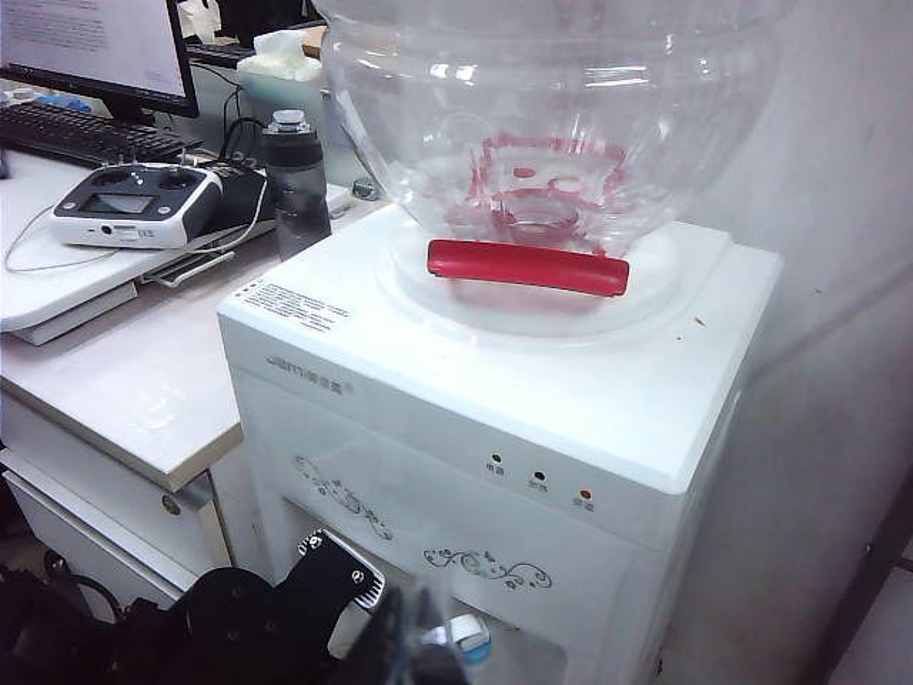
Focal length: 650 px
end effector lateral offset to the dispenser seen at 571,430: right by 2.3 inches
TCP approach distance the dispenser seen at 571,430: 7.4 inches
claw alignment to the blue-collared outlet seen at 467,640: right by 0.3 inches and down by 11.6 inches
